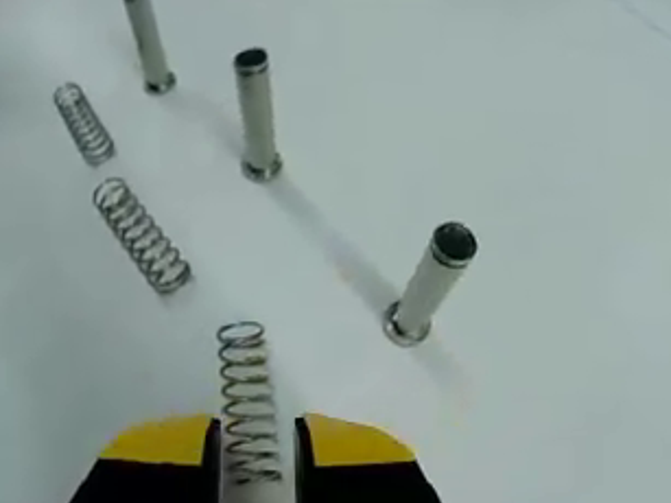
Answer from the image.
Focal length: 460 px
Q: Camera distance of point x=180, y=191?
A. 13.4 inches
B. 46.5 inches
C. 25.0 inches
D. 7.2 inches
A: D
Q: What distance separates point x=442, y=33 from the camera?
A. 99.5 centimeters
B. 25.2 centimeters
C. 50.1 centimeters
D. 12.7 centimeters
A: B
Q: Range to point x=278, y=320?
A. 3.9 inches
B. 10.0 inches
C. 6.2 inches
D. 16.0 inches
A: C
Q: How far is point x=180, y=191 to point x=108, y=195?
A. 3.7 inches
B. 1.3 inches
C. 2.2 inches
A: B
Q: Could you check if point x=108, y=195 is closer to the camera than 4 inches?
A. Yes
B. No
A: B
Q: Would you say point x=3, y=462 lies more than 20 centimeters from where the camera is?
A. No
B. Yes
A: A
